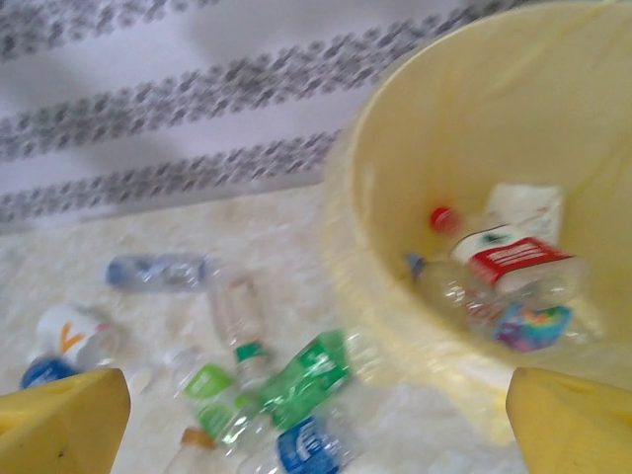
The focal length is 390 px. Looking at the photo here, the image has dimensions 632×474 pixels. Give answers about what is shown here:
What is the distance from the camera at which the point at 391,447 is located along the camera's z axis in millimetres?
430

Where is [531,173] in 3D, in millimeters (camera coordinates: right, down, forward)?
(216, -68, 387)

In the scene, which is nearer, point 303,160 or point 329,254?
point 329,254

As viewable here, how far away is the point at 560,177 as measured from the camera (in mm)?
378

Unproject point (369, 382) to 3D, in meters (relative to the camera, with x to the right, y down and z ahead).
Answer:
(0.031, 0.082, 0.226)

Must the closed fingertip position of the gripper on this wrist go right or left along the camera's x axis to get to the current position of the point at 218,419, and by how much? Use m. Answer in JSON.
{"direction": "left", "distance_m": 0.110}

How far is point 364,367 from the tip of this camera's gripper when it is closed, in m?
0.137

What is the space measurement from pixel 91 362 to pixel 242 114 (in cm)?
38.7

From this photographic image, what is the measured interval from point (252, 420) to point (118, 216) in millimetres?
463

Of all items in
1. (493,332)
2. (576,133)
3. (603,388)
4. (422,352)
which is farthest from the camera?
(493,332)

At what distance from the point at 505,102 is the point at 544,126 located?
0.046 m

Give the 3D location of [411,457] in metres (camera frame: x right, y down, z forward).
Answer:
(0.104, 0.237, 0.421)

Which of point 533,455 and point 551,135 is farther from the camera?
point 551,135

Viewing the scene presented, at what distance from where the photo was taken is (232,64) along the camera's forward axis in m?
0.435

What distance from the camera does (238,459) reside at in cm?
46.3

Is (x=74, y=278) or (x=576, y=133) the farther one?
(x=74, y=278)

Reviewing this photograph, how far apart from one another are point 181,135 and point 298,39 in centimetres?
21.8

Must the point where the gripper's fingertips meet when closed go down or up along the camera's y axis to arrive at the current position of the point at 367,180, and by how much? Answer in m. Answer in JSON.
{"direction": "up", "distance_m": 0.078}

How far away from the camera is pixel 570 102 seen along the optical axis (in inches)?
12.57

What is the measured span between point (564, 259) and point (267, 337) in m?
0.360

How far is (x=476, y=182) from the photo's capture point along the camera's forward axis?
416 mm

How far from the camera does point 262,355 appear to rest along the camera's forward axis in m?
0.481

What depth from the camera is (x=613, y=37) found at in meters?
0.270

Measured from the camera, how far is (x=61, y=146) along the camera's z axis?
54.5 cm

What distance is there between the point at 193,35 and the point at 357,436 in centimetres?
47.6

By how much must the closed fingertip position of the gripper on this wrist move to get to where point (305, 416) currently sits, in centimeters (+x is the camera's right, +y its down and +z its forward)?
(-1.2, 15.8, 33.5)

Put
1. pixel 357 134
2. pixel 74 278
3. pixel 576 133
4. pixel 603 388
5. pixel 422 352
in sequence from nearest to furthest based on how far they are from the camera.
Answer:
pixel 603 388
pixel 422 352
pixel 357 134
pixel 576 133
pixel 74 278
